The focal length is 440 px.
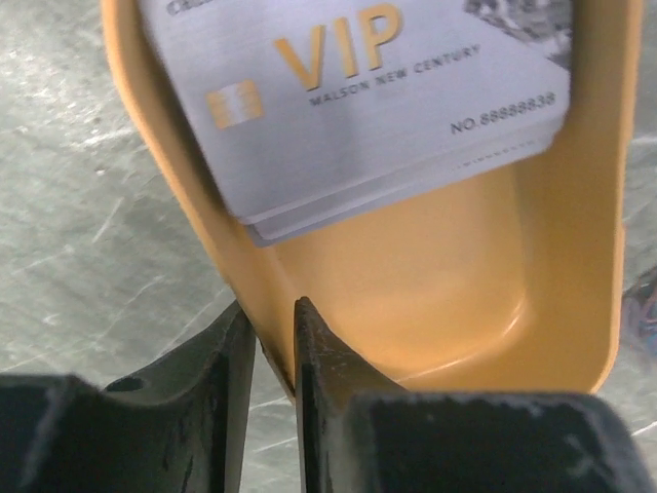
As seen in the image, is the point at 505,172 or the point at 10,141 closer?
the point at 10,141

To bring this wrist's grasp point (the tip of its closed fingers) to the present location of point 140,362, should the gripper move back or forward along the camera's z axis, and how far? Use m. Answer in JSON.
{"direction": "forward", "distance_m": 0.026}

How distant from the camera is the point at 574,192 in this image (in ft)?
0.463

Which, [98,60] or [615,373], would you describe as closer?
[98,60]

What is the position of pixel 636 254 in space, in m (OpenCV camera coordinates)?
(0.123, 0.003, 0.186)

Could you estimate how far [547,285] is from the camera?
171 mm

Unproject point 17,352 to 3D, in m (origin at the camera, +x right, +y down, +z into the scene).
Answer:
(-0.122, 0.042, 0.162)

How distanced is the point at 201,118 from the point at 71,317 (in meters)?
0.106

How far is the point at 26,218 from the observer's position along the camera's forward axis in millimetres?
136

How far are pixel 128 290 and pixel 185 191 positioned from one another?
7.3 centimetres

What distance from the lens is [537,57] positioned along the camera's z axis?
0.106 meters

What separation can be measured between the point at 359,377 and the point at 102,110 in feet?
0.344

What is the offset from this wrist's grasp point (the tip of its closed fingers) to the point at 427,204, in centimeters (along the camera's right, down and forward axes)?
(5.2, -3.3, 0.9)

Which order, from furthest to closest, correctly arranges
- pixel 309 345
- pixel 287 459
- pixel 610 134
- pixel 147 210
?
pixel 287 459, pixel 147 210, pixel 610 134, pixel 309 345

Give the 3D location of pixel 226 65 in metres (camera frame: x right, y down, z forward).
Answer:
(-0.022, -0.039, 0.095)

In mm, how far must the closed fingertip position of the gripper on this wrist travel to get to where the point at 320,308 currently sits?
28

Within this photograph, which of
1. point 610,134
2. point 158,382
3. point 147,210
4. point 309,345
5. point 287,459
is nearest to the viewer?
point 158,382

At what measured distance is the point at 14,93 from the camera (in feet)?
0.385

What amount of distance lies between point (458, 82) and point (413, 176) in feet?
0.080

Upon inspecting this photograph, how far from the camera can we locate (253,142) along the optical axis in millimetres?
104

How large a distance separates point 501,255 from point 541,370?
0.046 m

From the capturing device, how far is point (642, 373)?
22.8cm

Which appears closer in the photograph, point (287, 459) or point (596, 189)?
point (596, 189)

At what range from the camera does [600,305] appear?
14.9cm

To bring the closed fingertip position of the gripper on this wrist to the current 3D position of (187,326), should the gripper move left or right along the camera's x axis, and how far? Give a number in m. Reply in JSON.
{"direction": "left", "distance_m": 0.036}

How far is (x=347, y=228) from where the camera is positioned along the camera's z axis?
0.513 ft

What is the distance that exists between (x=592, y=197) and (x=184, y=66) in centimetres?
11.8
